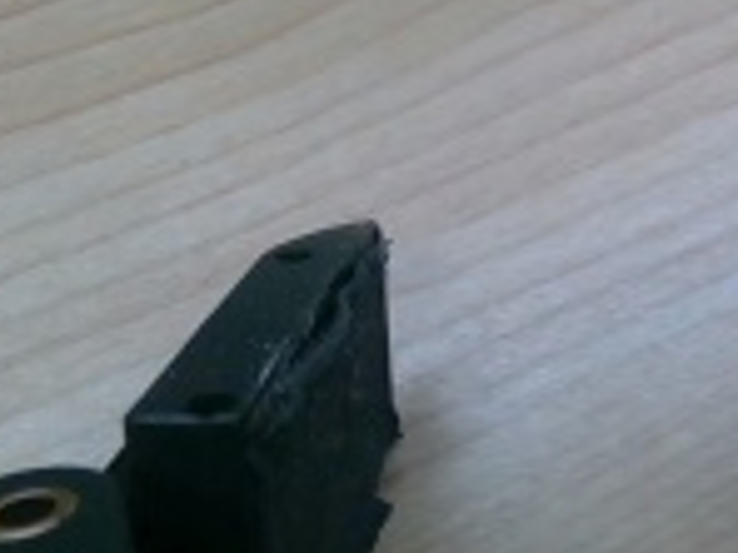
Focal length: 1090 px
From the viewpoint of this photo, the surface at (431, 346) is 0.116 meters away.
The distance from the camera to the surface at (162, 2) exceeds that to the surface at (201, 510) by 0.074 meters.
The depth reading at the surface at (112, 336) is 0.123 meters.
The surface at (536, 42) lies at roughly 0.133 meters from the camera.
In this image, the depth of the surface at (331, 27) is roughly 0.139 meters.
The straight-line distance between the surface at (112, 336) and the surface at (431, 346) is 0.034 meters.
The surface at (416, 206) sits 0.124 meters from the camera.
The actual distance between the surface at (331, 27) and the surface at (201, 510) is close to 0.082 meters.
